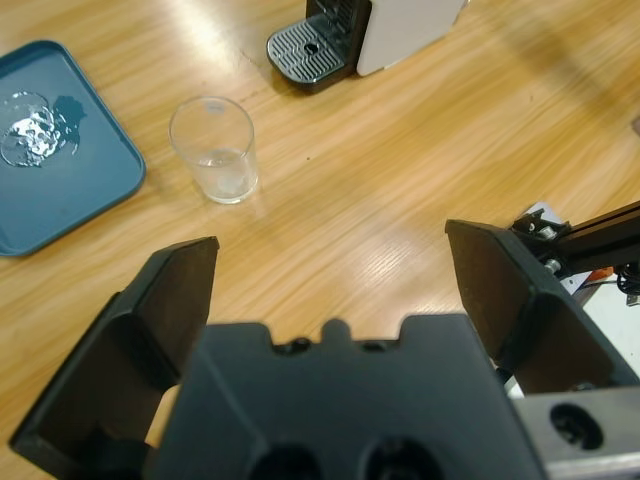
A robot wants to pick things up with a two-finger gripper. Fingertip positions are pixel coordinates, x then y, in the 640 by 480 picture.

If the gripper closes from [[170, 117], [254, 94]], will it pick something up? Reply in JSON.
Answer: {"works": false, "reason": "slips"}

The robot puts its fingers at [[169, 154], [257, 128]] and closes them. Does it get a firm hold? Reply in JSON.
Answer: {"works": true}

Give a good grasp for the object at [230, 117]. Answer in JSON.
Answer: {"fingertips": [[169, 155], [260, 132]]}

